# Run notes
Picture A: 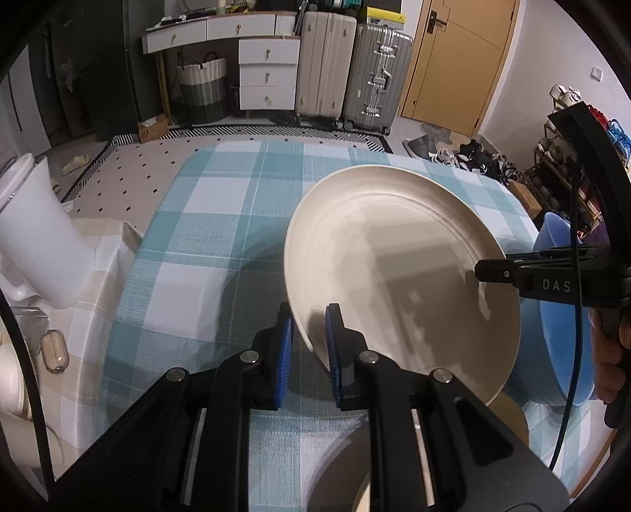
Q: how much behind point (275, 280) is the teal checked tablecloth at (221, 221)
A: 4.4 centimetres
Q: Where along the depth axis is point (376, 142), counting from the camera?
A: 167.5 centimetres
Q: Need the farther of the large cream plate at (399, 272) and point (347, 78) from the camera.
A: point (347, 78)
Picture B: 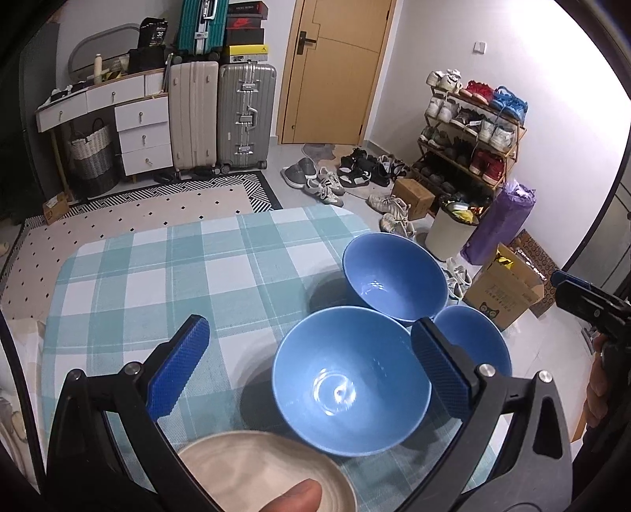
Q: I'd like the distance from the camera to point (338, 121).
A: 251.0 centimetres
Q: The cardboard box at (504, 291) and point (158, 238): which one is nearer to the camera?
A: point (158, 238)
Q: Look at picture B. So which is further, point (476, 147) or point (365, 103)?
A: point (365, 103)
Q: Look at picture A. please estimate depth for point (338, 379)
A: 7.2 centimetres
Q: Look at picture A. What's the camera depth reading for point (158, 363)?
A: 18.9 centimetres
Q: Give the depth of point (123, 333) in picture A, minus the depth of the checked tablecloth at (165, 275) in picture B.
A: -22.5 centimetres
